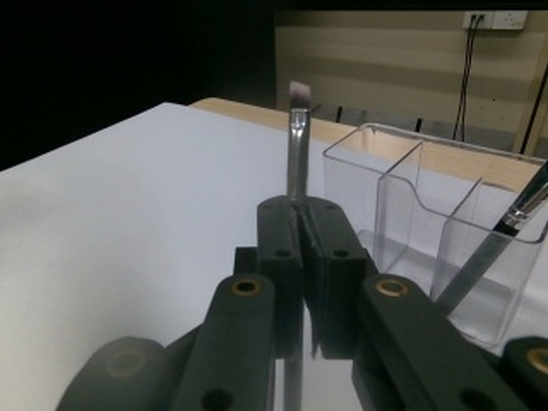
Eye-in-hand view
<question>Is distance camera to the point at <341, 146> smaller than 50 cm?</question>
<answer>yes</answer>
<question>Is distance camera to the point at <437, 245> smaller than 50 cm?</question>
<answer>yes</answer>
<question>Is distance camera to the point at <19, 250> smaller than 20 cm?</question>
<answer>no</answer>
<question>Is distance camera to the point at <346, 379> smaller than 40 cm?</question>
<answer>yes</answer>
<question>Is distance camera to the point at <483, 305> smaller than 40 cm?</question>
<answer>yes</answer>
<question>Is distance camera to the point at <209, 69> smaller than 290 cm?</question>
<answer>yes</answer>
